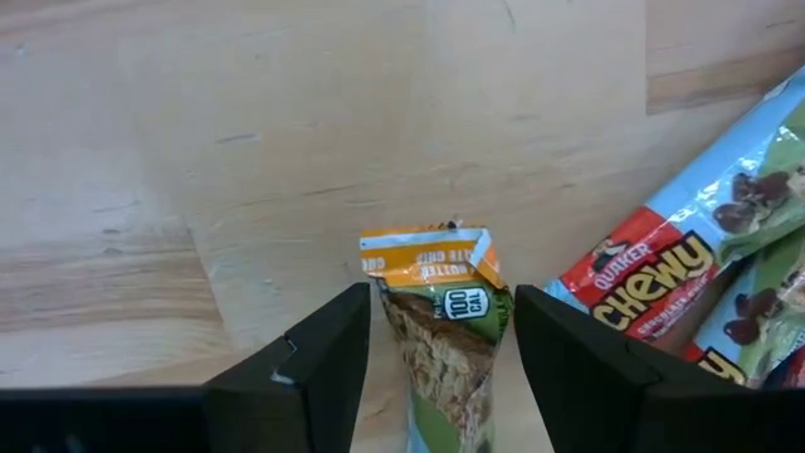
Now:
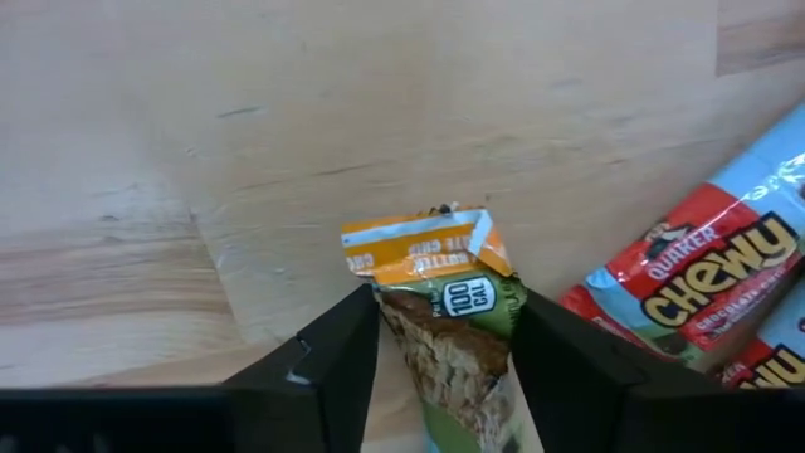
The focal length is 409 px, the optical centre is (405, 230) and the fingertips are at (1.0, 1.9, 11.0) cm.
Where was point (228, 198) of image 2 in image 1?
[222, 214]
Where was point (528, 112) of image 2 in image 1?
[490, 143]
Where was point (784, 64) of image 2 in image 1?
[706, 107]
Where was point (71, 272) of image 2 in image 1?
[70, 281]
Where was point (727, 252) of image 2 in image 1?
[658, 265]
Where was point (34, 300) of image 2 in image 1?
[33, 307]
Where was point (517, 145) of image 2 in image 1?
[480, 171]
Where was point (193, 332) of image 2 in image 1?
[184, 339]
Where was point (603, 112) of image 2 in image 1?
[554, 143]
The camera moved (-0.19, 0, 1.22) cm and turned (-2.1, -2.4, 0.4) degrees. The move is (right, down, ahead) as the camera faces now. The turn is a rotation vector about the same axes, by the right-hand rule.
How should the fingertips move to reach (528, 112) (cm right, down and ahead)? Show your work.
Same point in image 1: (490, 143)
Lens distortion: small
Without the rotation = (490, 143) rotated by (2.1, 2.4, -0.4) degrees = (508, 126)
Parallax in x = 508 - 528 = -20 px
Pixels from centre = 508 - 405 = 103 px
Depth = (focal length * move right - pixels from centre * move ahead) / parallax = (409 * (-0.19) - 103 * 1.22) / (-20) = (-77.71 - 125.66) / (-20) = -203.37 / (-20) = 10.2 cm
Right of the camera = (x - centre x) * depth / focal length = (528 - 405) * 10.2 / 409 = 3.1 cm
Down from the camera = (y - centre y) * depth / focal length = (112 - 230) * 10.2 / 409 = -2.9 cm
Offset = (right, down, depth) - fingertips = (3.1, -2.9, 10.2) - (1.0, 1.9, 11.0) = (2.1, -4.8, -0.8) cm
If I closed now, would that point be between the fingertips? no
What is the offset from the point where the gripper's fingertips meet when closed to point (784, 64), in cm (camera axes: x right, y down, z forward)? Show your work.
Same point in image 1: (706, 107)
Lens distortion: small
Without the rotation = (706, 107) rotated by (2.1, 2.4, -0.4) degrees = (736, 84)
Parallax in x = 736 - 784 = -48 px
Pixels from centre = 736 - 405 = 331 px
Depth = (focal length * move right - pixels from centre * move ahead) / parallax = (409 * (-0.19) - 331 * 1.22) / (-48) = (-77.71 - 403.82) / (-48) = -481.53 / (-48) = 10.0 cm
Right of the camera = (x - centre x) * depth / focal length = (784 - 405) * 10.0 / 409 = 9.3 cm
Down from the camera = (y - centre y) * depth / focal length = (64 - 230) * 10.0 / 409 = -4.1 cm
Offset = (right, down, depth) - fingertips = (9.3, -4.1, 10.0) - (1.0, 1.9, 11.0) = (8.3, -6.0, -1.0) cm
If I closed now, would that point be between the fingertips? no
